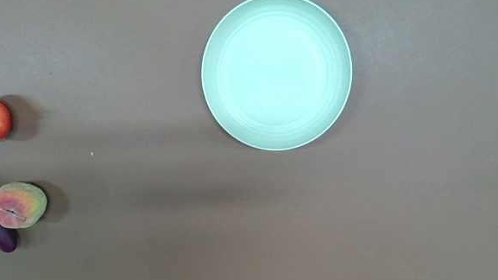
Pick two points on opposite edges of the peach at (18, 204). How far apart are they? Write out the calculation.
Physical size ≈ 7.7 cm
Edges: (18, 182), (18, 227)
Size in the image = 227 - 182 = 45 px
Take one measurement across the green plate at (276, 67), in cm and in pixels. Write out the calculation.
Physical size ≈ 22.8 cm
Edges: (202, 72), (352, 72)
Size in the image = 352 - 202 = 150 px
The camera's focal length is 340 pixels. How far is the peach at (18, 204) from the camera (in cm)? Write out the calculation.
Distance = focal length · physical size / size in the image = 340 · 7.7 / 45 = 58.2 cm
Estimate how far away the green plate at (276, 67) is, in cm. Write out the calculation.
Distance = focal length · physical size / size in the image = 340 · 22.8 / 150 = 51.7 cm
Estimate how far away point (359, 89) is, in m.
0.518
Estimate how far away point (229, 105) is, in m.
0.528
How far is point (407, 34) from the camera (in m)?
0.492
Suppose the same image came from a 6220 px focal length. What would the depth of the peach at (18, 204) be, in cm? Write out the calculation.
Distance = focal length · physical size / size in the image = 6220 · 7.7 / 45 = 1064.3 cm
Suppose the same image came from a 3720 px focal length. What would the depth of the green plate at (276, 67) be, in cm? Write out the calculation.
Distance = focal length · physical size / size in the image = 3720 · 22.8 / 150 = 565.4 cm
